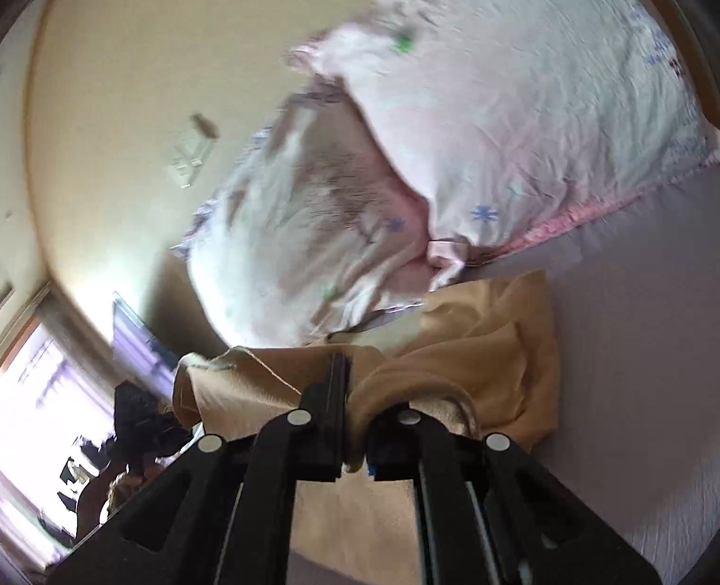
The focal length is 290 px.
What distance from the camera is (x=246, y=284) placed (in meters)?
0.453

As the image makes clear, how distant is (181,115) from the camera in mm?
454

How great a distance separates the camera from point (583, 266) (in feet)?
0.718

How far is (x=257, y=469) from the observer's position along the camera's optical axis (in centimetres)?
5.3

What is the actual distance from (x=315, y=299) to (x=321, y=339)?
77 millimetres

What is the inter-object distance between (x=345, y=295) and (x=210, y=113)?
464 mm

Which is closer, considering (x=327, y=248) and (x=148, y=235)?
(x=327, y=248)

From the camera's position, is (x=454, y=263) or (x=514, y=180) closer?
(x=514, y=180)

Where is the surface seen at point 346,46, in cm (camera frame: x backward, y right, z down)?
(-26.4, -1.5, -30.9)

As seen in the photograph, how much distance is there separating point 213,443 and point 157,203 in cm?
81.0

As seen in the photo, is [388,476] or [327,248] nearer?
[388,476]

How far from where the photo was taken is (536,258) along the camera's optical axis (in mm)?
279

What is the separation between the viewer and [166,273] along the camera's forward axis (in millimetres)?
783

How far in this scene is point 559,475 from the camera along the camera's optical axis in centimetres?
11.9

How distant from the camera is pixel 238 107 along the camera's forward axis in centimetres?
43.1

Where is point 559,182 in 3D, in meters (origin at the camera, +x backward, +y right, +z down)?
(-0.223, 0.200, -0.110)

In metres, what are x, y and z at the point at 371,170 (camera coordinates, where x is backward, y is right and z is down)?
(-0.349, 0.015, -0.157)

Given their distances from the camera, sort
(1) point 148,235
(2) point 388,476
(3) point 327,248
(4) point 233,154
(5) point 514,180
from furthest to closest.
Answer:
(1) point 148,235
(4) point 233,154
(3) point 327,248
(5) point 514,180
(2) point 388,476

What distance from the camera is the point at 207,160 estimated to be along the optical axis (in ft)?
1.692

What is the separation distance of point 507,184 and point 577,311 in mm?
141

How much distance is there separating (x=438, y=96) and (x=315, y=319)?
34.7 centimetres

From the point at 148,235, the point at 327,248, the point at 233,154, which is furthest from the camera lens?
the point at 148,235

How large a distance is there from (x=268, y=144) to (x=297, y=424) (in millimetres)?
390
